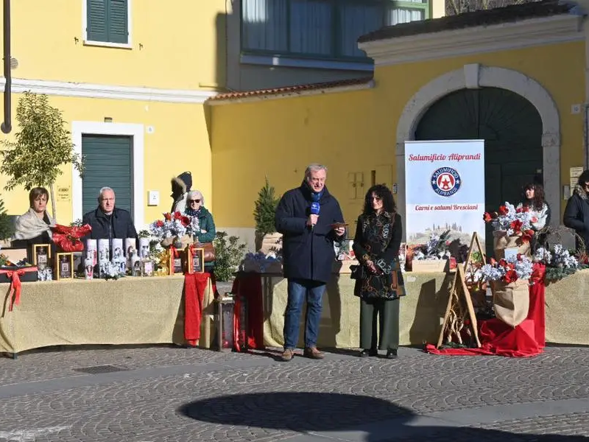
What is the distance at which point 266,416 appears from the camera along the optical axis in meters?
8.58

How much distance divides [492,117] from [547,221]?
5.85 meters

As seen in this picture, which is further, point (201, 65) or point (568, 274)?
point (201, 65)

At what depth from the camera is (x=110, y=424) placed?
8352mm

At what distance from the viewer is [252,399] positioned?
927 centimetres

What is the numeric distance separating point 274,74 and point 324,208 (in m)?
12.4

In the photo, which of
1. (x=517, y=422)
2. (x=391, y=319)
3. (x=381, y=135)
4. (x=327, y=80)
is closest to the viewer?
(x=517, y=422)

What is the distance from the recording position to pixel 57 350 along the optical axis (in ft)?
39.8

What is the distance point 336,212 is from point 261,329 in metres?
1.49

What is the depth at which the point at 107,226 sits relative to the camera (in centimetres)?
1241

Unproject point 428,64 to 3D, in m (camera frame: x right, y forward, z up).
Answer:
(2.07, 18.83, 2.43)

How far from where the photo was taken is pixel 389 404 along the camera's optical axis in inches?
353

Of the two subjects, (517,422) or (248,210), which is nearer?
(517,422)

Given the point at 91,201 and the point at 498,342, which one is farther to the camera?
the point at 91,201

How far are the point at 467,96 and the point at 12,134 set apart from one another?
7.61 meters

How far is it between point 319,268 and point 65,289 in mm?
2429

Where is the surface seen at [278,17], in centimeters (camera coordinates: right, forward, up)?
(-31, 2341, 393)

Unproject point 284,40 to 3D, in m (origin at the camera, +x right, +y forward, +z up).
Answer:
(-0.19, 23.47, 3.50)

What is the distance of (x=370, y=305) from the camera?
11516mm

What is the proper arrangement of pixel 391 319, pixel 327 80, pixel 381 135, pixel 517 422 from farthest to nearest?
pixel 327 80, pixel 381 135, pixel 391 319, pixel 517 422

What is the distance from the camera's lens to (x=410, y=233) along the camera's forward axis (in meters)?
13.0

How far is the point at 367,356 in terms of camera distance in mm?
11500

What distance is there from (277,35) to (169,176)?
11.6 ft
